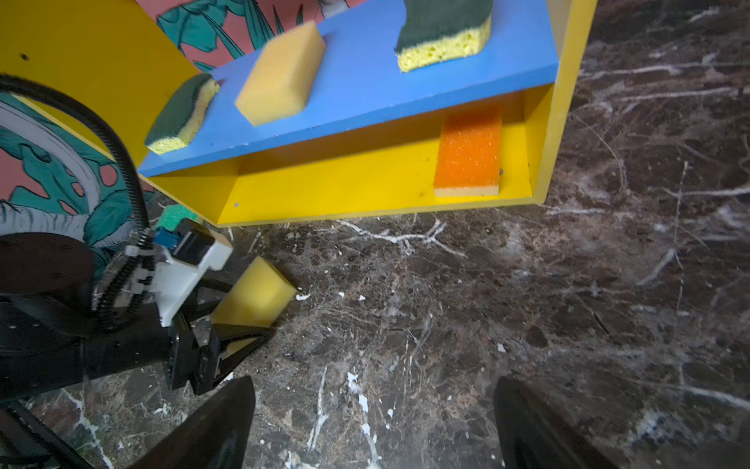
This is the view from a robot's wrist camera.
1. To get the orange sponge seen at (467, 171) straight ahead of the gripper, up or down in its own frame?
The gripper should go up.
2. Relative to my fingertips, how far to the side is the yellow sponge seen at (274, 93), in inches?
Estimate: 3.5in to the left.
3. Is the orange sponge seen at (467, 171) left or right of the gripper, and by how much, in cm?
Just about 11.0cm to the right.
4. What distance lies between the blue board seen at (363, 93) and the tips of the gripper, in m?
About 0.224m straight-line.
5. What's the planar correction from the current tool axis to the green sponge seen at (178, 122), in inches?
Move 9.3in to the left and 2.6in up.
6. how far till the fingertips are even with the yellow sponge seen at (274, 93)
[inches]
8.7in more.
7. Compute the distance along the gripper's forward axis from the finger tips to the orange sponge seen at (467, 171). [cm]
Approximately 23.2cm.
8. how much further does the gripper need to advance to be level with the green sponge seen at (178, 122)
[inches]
About 11.7in, forward only.
